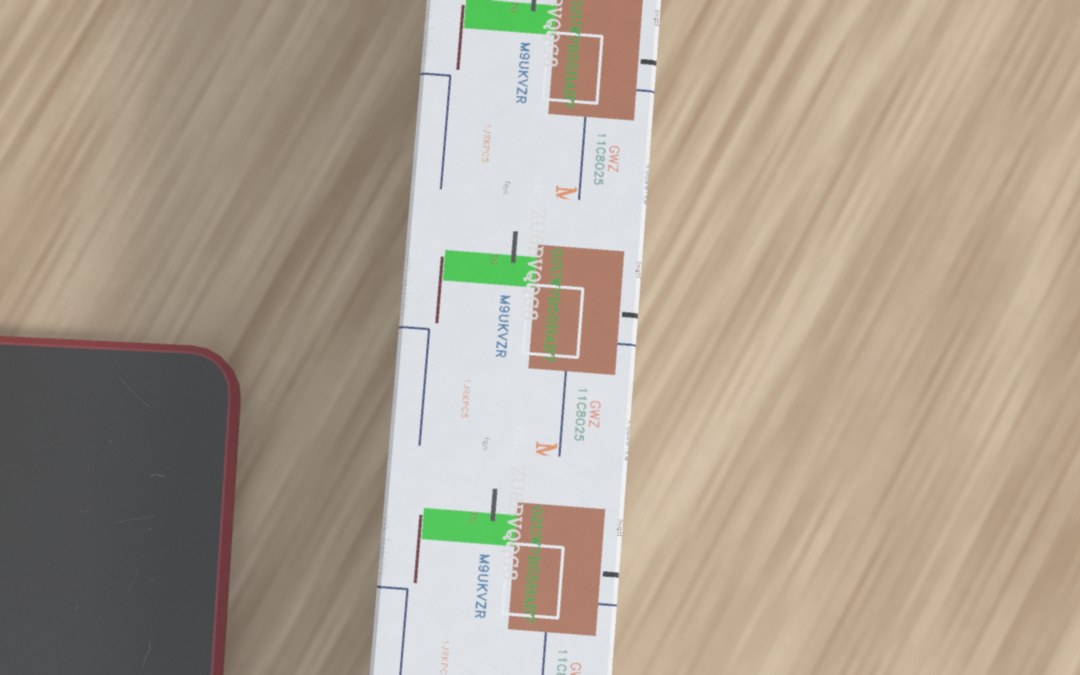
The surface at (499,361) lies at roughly 53cm from the camera.
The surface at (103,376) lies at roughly 56cm from the camera.
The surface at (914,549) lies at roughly 57cm from the camera.
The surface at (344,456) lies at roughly 57cm from the camera.
